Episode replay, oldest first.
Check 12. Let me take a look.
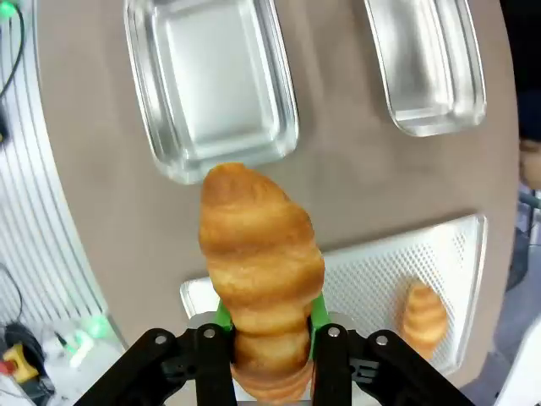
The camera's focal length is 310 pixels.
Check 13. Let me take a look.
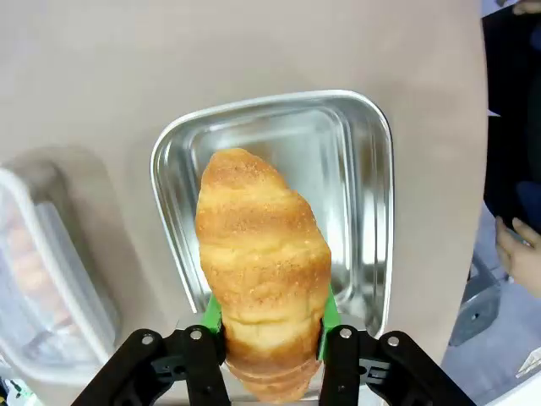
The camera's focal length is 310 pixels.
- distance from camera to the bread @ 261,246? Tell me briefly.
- Looks like 4.1 in.
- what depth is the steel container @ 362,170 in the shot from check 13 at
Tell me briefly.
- 7.4 in.
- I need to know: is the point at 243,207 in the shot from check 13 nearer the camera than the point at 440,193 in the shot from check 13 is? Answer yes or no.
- yes
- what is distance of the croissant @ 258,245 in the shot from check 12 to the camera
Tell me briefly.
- 4.1 in or so.
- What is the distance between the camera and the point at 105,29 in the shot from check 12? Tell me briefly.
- Roughly 10.0 in.
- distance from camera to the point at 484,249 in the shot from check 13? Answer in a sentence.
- The depth is 50.4 in.
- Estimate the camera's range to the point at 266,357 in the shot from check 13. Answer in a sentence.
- Its depth is about 4.1 in.
